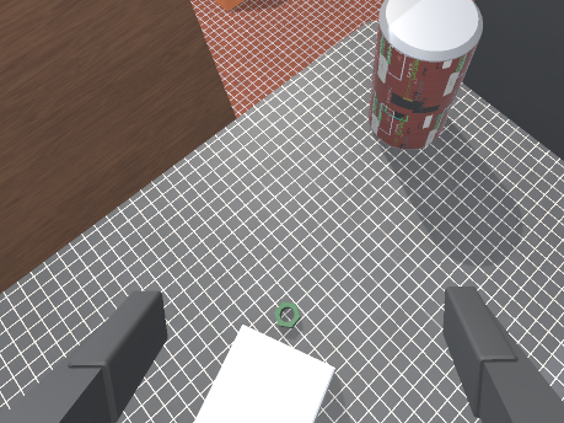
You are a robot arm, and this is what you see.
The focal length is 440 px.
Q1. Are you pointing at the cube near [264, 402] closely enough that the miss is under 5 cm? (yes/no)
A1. No

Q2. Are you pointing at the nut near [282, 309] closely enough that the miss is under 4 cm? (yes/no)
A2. No

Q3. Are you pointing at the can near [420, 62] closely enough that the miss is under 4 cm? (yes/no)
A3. No

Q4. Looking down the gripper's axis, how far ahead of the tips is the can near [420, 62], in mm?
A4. 173 mm

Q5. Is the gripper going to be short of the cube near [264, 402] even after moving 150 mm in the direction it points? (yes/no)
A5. No

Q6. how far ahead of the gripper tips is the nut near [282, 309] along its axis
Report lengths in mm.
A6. 172 mm

